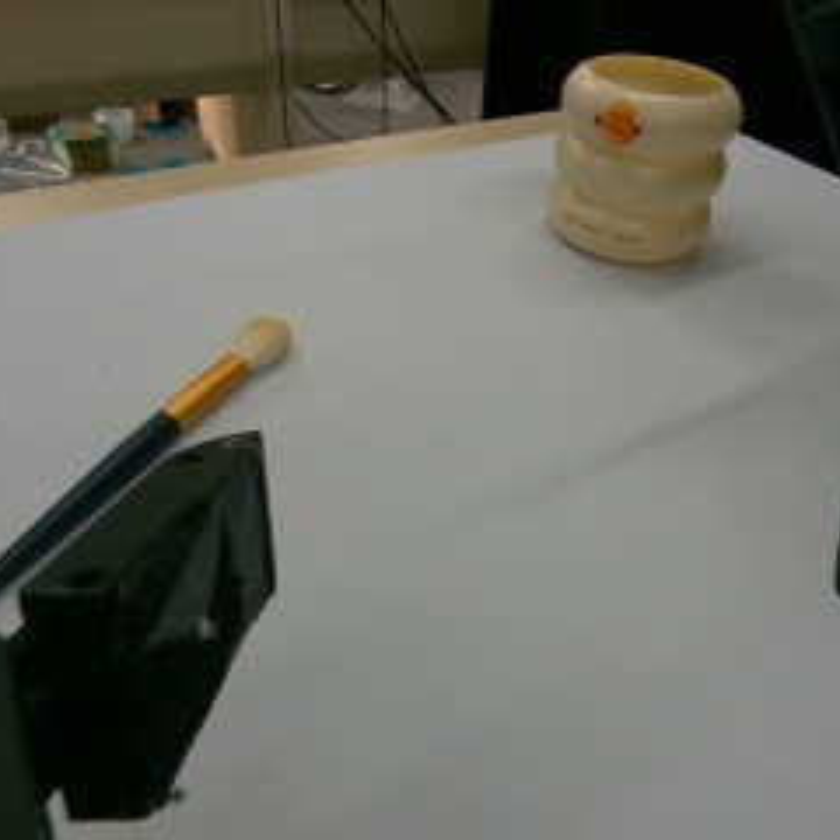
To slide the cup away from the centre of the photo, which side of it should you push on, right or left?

left

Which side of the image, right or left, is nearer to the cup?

right

